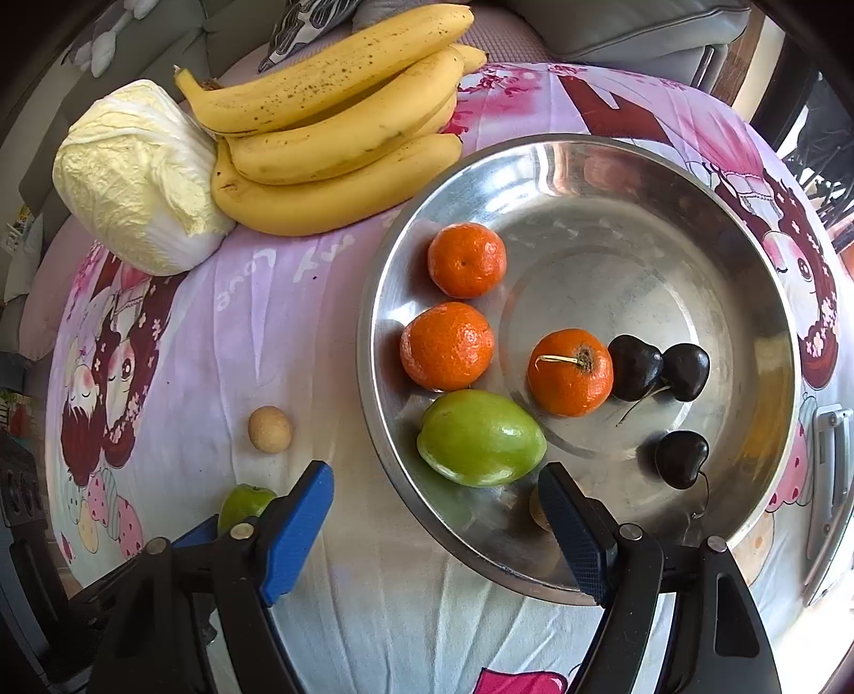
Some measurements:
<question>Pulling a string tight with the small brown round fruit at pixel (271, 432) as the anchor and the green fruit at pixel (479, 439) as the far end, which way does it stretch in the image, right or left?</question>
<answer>right</answer>
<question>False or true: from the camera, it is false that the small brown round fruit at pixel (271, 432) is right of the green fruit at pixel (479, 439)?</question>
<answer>true</answer>
